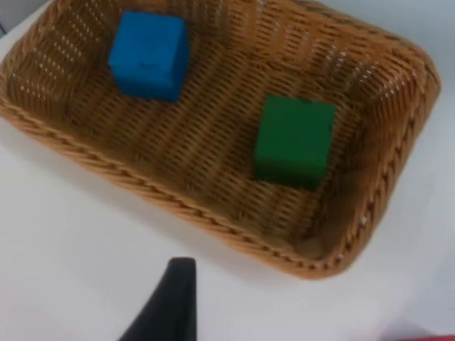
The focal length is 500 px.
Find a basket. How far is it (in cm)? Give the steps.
Location: (39, 105)
Opposite edges: (40, 16), (397, 179)
Size in the image = √((397 − 40)² + (179 − 16)²) = 392 px
True size ≈ 29.4 cm
Distance = focal length × true size / size in the image = 500 × 29.4 / 392 = 37.5 cm
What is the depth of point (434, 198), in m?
0.392
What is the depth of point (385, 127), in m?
0.371
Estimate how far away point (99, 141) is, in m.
0.413
